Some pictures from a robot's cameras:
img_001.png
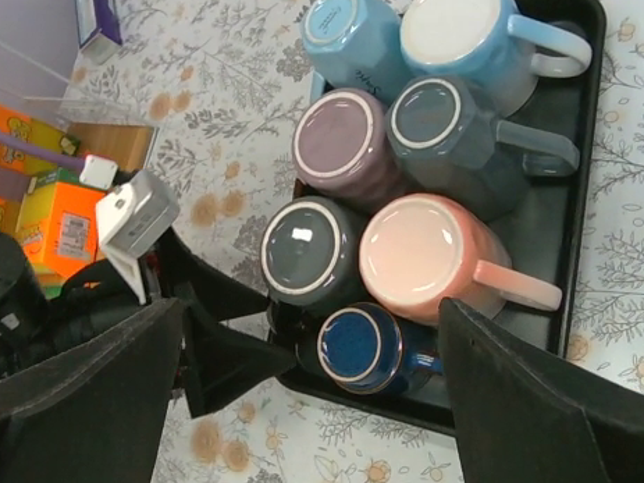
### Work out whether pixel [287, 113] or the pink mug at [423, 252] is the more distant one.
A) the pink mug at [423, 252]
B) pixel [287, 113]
B

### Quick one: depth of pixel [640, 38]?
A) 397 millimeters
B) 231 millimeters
A

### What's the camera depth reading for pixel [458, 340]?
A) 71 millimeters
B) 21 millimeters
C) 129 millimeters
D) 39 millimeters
C

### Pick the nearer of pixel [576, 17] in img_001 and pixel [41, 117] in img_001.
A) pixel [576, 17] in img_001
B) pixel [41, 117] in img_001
A

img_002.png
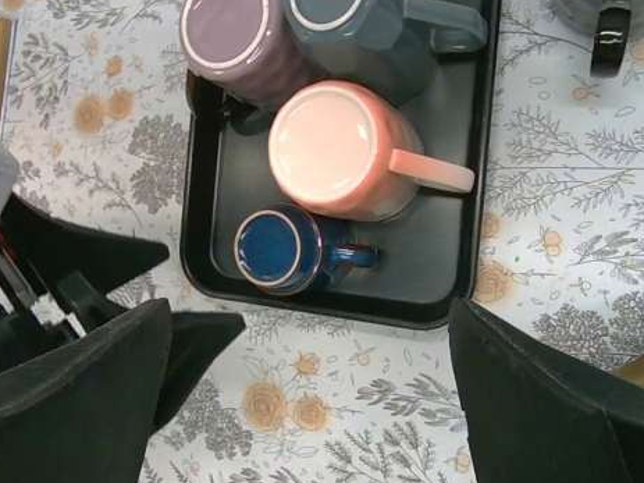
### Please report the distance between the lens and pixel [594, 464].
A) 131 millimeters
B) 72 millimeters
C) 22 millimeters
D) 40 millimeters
B

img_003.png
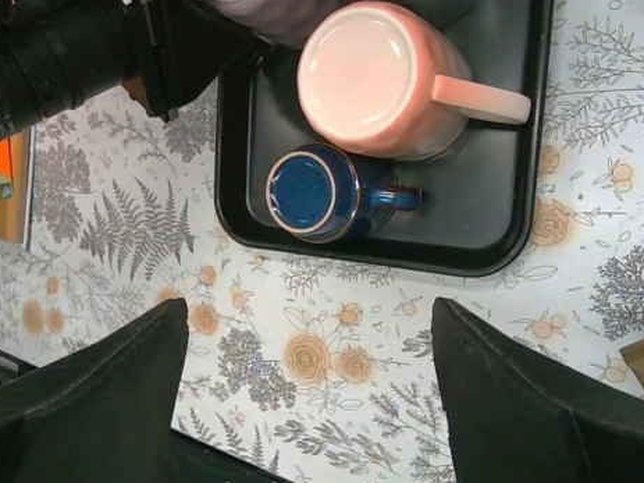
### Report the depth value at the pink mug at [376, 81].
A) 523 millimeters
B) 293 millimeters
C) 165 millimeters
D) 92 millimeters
B

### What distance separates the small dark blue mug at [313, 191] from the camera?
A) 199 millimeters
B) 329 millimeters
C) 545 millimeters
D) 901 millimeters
B

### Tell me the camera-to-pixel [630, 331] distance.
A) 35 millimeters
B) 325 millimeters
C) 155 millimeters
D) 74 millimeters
B

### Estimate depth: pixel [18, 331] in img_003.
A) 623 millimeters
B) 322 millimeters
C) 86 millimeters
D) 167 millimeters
A

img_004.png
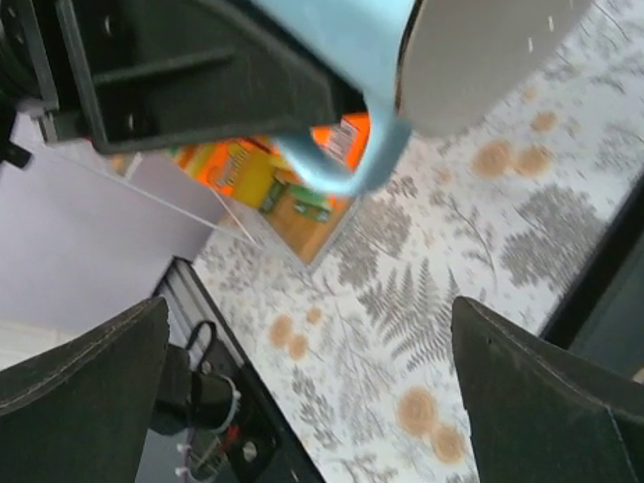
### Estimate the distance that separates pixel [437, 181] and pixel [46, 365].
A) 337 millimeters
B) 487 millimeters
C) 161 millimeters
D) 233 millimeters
B

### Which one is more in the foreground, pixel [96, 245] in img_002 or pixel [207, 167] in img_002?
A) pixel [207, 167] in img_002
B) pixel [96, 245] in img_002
B

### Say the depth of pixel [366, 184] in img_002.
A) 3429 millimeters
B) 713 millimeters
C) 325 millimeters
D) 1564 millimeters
C

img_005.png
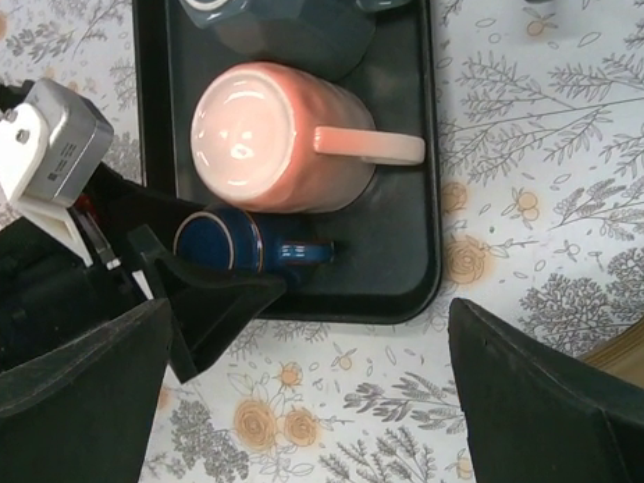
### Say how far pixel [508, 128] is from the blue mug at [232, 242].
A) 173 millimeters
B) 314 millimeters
A

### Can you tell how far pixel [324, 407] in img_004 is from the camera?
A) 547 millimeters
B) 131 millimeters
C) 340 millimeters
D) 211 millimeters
A

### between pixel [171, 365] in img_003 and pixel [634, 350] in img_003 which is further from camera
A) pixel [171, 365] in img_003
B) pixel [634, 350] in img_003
B

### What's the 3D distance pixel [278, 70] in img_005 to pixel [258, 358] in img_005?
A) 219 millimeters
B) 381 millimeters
A

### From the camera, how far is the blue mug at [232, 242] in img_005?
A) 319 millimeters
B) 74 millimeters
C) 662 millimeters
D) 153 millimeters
A

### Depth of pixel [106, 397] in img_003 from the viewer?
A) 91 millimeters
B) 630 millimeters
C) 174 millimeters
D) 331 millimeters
A

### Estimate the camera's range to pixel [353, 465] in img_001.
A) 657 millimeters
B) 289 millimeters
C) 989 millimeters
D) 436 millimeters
D

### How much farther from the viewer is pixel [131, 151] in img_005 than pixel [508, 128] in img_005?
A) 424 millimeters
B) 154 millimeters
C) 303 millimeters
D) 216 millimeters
B

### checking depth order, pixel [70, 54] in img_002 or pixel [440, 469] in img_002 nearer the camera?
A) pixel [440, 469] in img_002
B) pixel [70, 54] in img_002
A

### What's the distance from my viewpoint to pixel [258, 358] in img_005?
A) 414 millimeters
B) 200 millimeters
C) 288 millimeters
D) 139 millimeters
A

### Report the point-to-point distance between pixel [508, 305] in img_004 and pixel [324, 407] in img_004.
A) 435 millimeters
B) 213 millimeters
B

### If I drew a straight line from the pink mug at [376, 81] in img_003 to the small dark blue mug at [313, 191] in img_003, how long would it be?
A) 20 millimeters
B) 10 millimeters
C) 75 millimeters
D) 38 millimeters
C

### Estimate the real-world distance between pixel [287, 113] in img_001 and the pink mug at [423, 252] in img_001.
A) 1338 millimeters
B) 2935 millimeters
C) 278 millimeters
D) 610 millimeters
C

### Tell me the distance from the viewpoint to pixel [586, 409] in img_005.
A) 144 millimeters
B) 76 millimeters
B

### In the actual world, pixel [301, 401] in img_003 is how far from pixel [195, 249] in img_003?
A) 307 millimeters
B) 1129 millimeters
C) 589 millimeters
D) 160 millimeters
D

